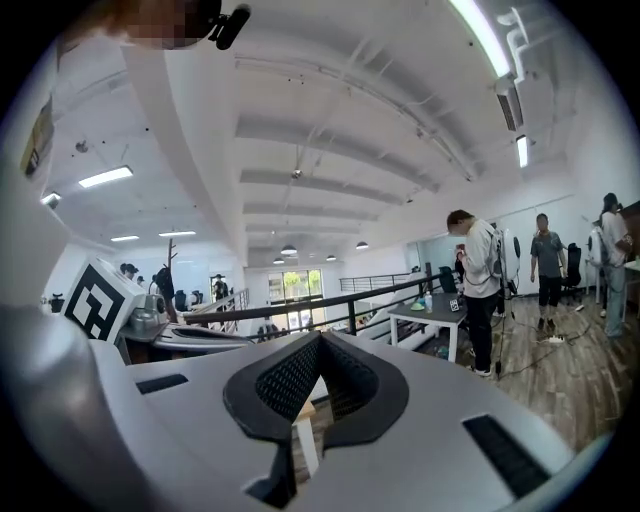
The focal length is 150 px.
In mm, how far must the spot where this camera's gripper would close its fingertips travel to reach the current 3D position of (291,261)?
5908

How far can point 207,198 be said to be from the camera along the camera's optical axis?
127.7 cm

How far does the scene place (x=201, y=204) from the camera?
134.7cm

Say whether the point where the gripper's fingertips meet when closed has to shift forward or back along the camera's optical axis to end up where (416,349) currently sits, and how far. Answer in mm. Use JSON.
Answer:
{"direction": "forward", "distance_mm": 1645}

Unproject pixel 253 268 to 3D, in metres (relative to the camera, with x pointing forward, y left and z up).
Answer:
(5.494, 2.641, -0.454)

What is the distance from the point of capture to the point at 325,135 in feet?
7.279

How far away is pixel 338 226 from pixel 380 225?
1.713 metres

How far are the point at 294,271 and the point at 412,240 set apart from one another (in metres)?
4.500

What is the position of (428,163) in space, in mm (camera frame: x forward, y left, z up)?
(2860, -2600, 2279)

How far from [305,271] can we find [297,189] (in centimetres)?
324.6

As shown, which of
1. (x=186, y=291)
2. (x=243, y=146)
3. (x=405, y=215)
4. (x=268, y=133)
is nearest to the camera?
(x=268, y=133)

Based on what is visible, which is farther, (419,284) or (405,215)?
(405,215)

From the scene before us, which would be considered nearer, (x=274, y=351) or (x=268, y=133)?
(x=274, y=351)

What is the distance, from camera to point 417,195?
14.413ft

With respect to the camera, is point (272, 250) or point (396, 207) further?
point (272, 250)

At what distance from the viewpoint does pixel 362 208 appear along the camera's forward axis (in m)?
5.266

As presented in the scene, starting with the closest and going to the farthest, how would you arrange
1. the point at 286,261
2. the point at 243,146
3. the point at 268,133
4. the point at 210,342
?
the point at 210,342 < the point at 268,133 < the point at 243,146 < the point at 286,261

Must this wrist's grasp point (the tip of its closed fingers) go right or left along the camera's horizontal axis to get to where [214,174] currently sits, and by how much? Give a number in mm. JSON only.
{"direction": "left", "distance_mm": 1196}

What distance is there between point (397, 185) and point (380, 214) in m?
1.814

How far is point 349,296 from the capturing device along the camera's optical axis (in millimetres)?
1544

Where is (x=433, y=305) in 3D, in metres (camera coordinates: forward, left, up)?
(1.478, -1.306, -0.571)

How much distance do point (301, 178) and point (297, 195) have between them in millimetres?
679

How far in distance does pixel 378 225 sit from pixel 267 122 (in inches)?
204.68

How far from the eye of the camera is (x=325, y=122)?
6.105 ft

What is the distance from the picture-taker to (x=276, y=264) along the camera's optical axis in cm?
577.1

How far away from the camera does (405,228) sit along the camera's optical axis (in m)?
4.926

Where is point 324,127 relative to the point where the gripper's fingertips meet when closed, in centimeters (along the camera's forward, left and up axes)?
(183.4, -4.8, 209.7)
